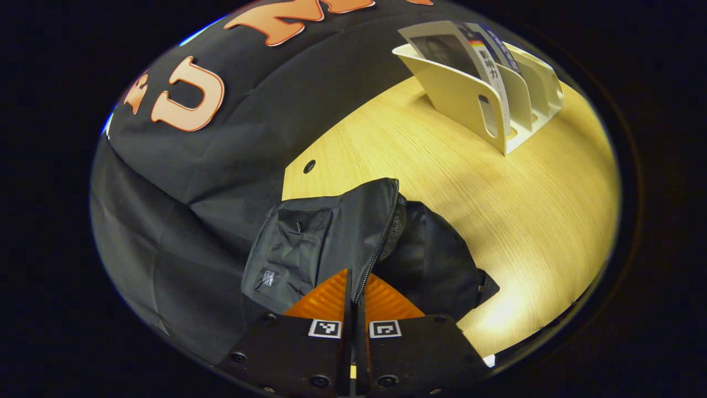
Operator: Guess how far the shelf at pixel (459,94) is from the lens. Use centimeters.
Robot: 18.4 centimeters.
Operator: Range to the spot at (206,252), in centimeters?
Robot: 59.7 centimeters.
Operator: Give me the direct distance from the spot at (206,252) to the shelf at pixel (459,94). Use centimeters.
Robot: 105.4 centimeters.
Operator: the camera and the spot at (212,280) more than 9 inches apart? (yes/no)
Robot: Yes.
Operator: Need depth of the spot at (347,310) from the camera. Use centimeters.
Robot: 8.2 centimeters.
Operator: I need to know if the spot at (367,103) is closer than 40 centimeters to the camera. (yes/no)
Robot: No.
